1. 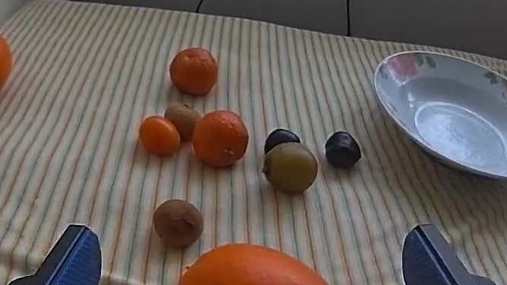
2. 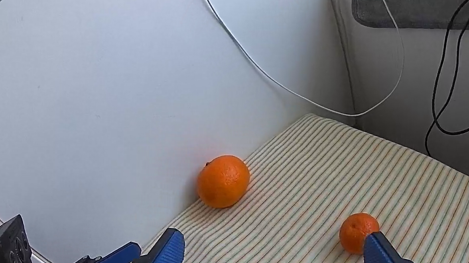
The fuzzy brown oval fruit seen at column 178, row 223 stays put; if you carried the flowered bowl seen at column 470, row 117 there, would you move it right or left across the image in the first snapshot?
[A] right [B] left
B
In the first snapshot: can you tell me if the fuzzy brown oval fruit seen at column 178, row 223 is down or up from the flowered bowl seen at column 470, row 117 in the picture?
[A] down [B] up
A
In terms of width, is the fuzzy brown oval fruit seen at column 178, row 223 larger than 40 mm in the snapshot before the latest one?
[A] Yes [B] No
B
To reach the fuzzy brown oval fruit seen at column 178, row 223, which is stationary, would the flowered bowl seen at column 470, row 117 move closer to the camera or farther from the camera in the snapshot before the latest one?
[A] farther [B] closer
B
